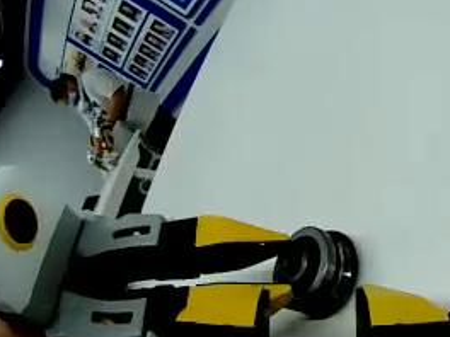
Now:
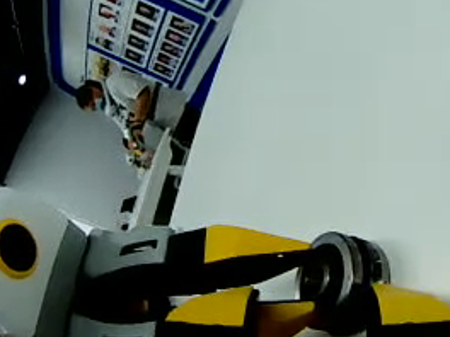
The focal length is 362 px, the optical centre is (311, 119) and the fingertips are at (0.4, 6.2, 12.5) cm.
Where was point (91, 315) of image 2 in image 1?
[81, 292]
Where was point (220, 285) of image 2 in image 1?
[207, 268]
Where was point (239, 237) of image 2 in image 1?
[226, 226]
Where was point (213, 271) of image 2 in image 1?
[203, 254]
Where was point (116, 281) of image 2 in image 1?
[108, 261]
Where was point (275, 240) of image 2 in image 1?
[257, 231]
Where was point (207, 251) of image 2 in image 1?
[197, 237]
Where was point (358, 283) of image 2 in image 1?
[332, 271]
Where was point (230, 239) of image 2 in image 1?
[219, 227]
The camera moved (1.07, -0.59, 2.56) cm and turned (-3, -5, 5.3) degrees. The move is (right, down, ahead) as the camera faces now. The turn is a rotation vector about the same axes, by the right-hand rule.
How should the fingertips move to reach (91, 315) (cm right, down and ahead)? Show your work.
Same point in image 1: (81, 292)
Lens distortion: too large to triangulate
Depth by eye ≈ 13.5 cm
Right of the camera ≈ -10.9 cm
Down from the camera ≈ 9.8 cm
From the fingertips = (right, down, depth) - fingertips = (-10.9, 9.8, 13.5) - (0.4, 6.2, 12.5) = (-11.3, 3.6, 1.0) cm
Is that point where the fingertips would close? no
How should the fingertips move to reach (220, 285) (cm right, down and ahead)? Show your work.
Same point in image 1: (207, 268)
Lens distortion: noticeable, but triangulation still works here
Without the rotation = (207, 268) rotated by (3, 5, -5.3) degrees = (255, 251)
Parallax in x = 255 - 220 = 35 px
Pixels from centre = 255 - 311 = -56 px
Depth = (focal length × move right - pixels from centre × move ahead) / parallax = (362 × 1.07 - (-56) × 2.56) / 35 = (387.34 - (-143.36)) / 35 = 530.7 / 35 = 15.2 cm
Right of the camera ≈ -4.2 cm
Down from the camera ≈ 7.8 cm
From the fingertips = (right, down, depth) - fingertips = (-4.2, 7.8, 15.2) - (0.4, 6.2, 12.5) = (-4.6, 1.6, 2.7) cm
Is that point where the fingertips would close? no
